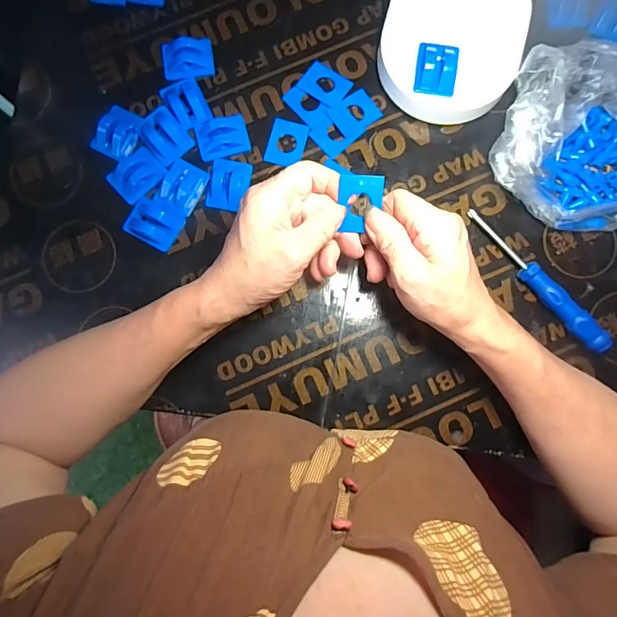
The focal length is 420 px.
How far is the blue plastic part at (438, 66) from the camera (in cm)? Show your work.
Edges: (440, 44), (432, 95)
Real size ≈ 4.2 cm
Size in the image = √((440 - 432)² + (95 - 44)²) = 52 px
Depth = focal length · real size / size in the image = 420 · 4.2 / 52 = 33.9 cm
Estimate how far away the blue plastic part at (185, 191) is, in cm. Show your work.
Edges: (204, 171), (179, 211)
Real size ≈ 4.1 cm
Size in the image = √((204 - 179)² + (211 - 171)²) = 47 px
Depth = focal length · real size / size in the image = 420 · 4.1 / 47 = 36.6 cm
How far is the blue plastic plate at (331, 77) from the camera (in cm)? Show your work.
Edges: (306, 72), (344, 97)
Real size ≈ 4.1 cm
Size in the image = √((344 - 306)² + (97 - 72)²) = 45 px
Depth = focal length · real size / size in the image = 420 · 4.1 / 45 = 38.3 cm
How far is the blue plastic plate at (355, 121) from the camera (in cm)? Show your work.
Edges: (336, 128), (373, 101)
Real size ≈ 4.0 cm
Size in the image = √((373 - 336)² + (128 - 101)²) = 46 px
Depth = focal length · real size / size in the image = 420 · 4.0 / 46 = 36.5 cm
